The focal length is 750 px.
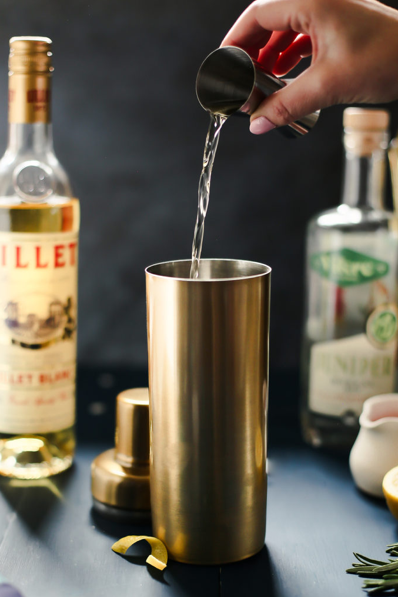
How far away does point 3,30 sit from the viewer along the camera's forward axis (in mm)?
1122

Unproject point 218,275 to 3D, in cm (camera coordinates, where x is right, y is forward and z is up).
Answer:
(2, 71, 2)

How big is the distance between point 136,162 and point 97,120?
86 mm

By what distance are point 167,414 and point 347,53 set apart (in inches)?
13.8

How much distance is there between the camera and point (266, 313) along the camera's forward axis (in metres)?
0.65

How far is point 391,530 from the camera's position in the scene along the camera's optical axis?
0.74m

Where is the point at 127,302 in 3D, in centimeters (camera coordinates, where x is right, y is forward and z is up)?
(-12, 122, -1)

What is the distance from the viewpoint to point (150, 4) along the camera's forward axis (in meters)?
1.12

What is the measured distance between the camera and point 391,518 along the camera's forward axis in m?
0.76

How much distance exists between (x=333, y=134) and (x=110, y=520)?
70 cm

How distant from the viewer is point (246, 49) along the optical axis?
787 mm

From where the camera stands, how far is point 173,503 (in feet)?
2.11

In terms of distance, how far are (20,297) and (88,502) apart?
0.23 m

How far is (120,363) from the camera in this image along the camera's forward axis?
1230 millimetres

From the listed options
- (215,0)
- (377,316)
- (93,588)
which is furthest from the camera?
(215,0)

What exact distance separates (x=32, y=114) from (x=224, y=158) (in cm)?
41

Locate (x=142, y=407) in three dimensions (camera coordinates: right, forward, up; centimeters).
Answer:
(-5, 72, -11)

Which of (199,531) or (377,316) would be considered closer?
(199,531)

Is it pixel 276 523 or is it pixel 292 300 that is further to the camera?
pixel 292 300

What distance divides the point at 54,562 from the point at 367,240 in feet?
1.76

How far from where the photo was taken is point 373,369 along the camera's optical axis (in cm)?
94

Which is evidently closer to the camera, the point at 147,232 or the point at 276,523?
the point at 276,523

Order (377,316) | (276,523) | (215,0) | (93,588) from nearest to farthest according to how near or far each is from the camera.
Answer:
(93,588) → (276,523) → (377,316) → (215,0)
